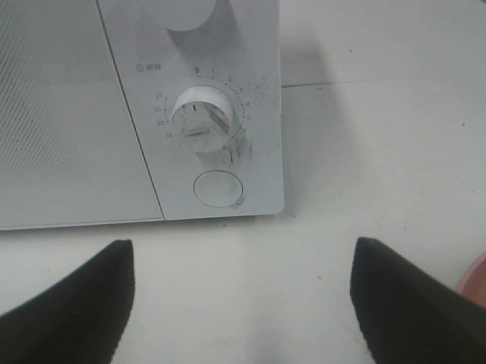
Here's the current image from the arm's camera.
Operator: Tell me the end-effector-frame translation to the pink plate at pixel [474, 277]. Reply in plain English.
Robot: In the end effector's own frame, reaching the pink plate takes a move of 13.4 cm to the right, 6.5 cm down and 7.9 cm forward.
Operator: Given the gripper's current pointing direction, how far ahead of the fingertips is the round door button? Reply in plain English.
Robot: The approach-axis offset between the TCP and the round door button is 14.8 cm.
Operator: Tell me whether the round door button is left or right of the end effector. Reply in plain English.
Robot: To line up with the round door button, the gripper must shift left.
